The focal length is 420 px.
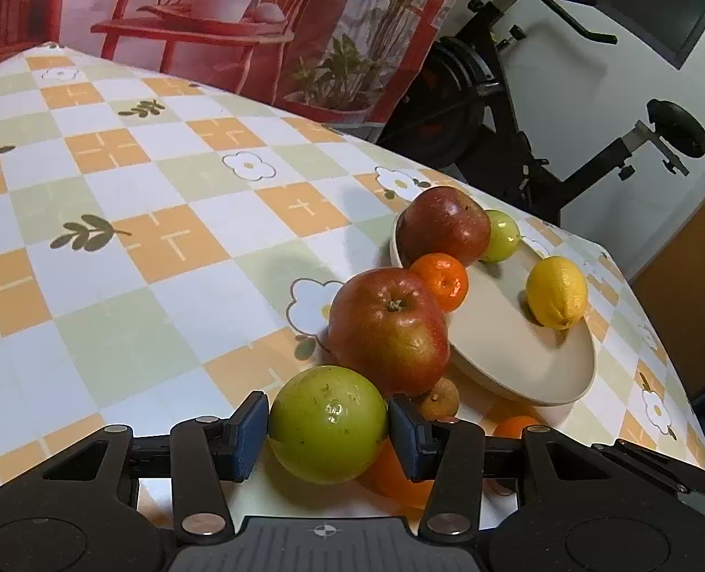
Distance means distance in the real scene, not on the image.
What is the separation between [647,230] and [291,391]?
1.478 meters

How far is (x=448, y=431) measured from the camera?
10.5cm

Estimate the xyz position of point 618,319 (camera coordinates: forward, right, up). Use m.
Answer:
(0.429, 0.324, -0.037)

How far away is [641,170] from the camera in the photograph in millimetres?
1118

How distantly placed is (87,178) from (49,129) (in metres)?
0.080

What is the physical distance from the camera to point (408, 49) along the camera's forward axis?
3.543 feet

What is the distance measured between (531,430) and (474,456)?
0.022 metres

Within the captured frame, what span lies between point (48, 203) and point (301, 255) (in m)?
0.170

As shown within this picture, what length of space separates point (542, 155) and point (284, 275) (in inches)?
54.57

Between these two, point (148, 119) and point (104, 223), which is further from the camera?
point (148, 119)

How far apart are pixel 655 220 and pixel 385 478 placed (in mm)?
1443

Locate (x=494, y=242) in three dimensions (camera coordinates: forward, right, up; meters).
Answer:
(0.328, 0.117, 0.036)

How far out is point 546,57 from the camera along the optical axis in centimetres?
121.0

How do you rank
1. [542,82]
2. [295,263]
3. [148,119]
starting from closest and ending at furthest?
[295,263], [148,119], [542,82]

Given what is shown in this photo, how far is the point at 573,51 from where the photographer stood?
113.6 centimetres

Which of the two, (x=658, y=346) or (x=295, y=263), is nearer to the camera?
(x=295, y=263)

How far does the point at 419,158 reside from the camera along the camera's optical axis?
138.5cm

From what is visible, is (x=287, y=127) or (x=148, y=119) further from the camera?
(x=287, y=127)

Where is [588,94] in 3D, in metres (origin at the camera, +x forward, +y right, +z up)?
(1.153, 0.819, 0.664)

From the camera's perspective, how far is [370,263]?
0.960ft

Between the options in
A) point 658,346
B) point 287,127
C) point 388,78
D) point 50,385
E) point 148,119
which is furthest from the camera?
point 388,78

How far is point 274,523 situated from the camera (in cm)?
5.9

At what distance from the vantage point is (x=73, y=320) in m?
0.167
